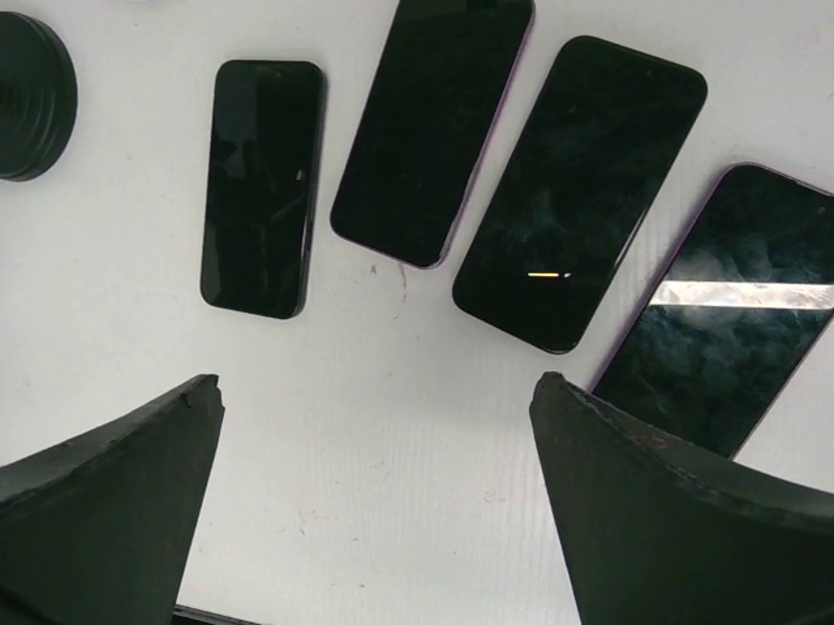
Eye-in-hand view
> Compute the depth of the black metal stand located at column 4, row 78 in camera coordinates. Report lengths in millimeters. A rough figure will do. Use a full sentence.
Measured from the camera, the black metal stand located at column 4, row 78 is 382 mm away.
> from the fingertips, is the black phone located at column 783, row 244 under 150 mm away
No.
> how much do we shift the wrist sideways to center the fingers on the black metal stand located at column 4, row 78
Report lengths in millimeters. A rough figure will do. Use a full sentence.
Relative to the jaws, the side-to-side position of the black metal stand located at column 4, row 78 is 260 mm left.
